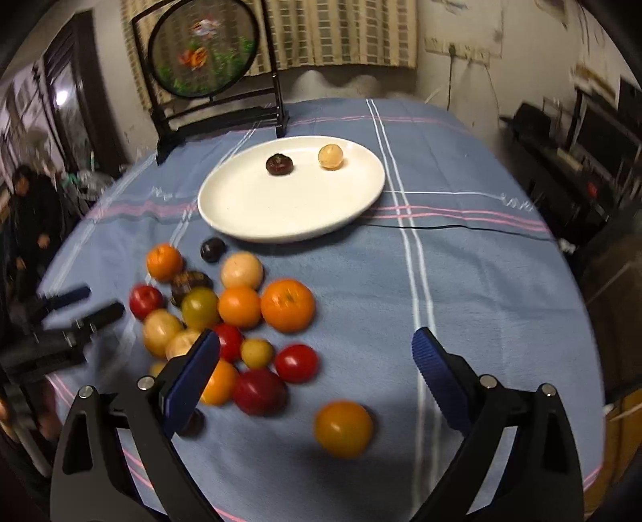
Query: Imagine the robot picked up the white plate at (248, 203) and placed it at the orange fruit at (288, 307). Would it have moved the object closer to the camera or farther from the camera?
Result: Closer
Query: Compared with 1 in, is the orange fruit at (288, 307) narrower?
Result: No
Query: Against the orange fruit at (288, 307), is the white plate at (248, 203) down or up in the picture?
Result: Up
